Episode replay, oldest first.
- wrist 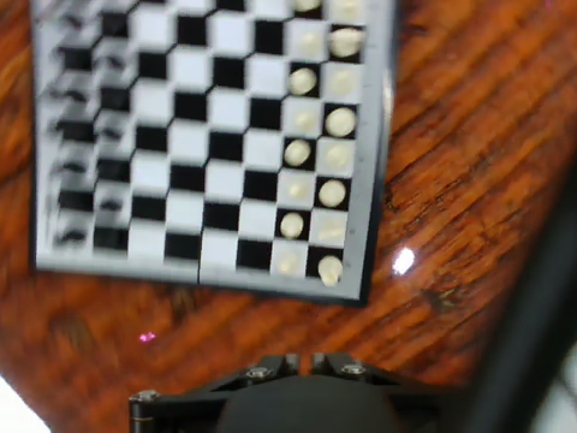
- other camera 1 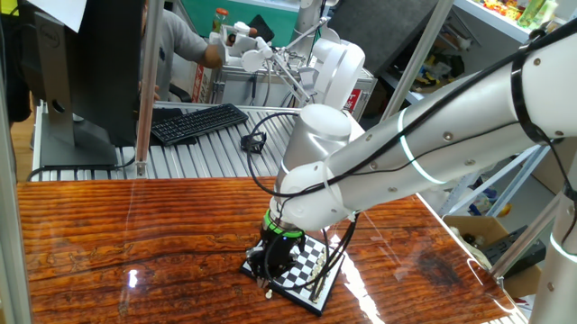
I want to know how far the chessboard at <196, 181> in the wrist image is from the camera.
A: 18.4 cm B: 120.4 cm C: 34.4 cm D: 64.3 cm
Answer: C
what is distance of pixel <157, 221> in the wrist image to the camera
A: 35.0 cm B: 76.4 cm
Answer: A
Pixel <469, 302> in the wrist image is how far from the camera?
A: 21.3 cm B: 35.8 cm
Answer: B
